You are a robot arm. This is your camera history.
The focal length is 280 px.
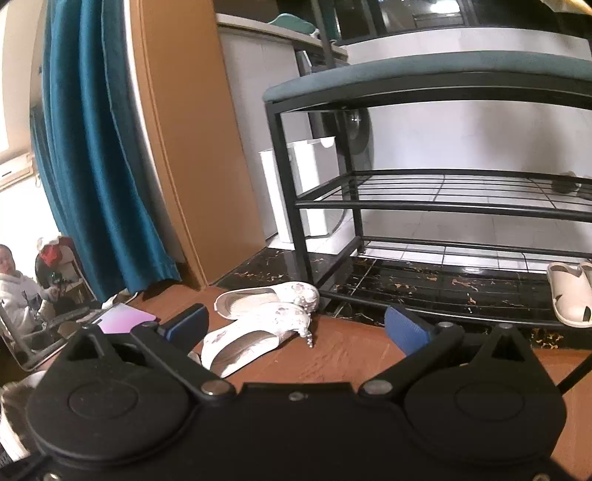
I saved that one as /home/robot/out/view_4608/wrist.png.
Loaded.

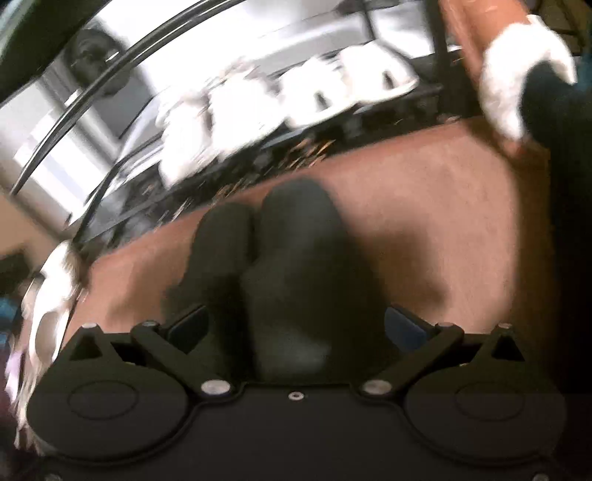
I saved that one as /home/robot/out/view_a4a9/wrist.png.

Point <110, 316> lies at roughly 36.3 cm from the camera.
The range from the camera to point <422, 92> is 27.9 cm.
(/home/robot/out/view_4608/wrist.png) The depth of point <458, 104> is 129.9 cm.
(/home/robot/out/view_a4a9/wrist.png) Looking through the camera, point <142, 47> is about 21.0 cm away.
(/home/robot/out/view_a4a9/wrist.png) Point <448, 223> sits 23.9 cm from the camera.
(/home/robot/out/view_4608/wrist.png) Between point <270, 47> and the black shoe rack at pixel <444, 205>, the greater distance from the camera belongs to point <270, 47>.
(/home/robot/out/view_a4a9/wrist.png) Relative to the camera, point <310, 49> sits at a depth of 72.4 cm.
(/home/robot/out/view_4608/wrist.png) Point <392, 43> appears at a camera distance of 136.1 cm.
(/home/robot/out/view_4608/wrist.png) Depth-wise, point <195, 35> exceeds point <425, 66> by 36.5 cm.
